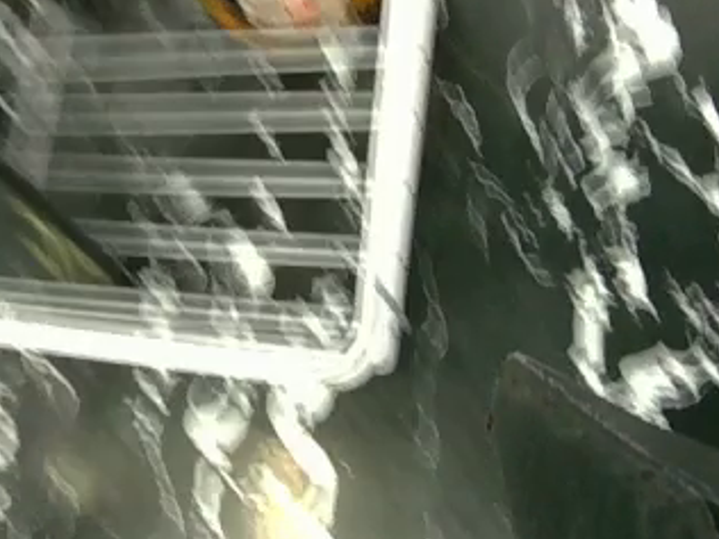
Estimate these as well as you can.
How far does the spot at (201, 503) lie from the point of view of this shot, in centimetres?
The z-distance from the camera to the spot at (201, 503) is 38.9 centimetres.
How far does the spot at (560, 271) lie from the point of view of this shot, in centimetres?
The z-distance from the camera to the spot at (560, 271) is 36.3 centimetres.
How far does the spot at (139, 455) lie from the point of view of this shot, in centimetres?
The z-distance from the camera to the spot at (139, 455) is 40.2 centimetres.
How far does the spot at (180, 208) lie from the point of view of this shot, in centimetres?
The z-distance from the camera to the spot at (180, 208) is 42.0 centimetres.
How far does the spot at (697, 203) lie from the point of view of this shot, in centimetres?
The z-distance from the camera to the spot at (697, 203) is 35.3 centimetres.
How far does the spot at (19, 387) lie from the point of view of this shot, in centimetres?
The z-distance from the camera to the spot at (19, 387) is 42.9 centimetres.
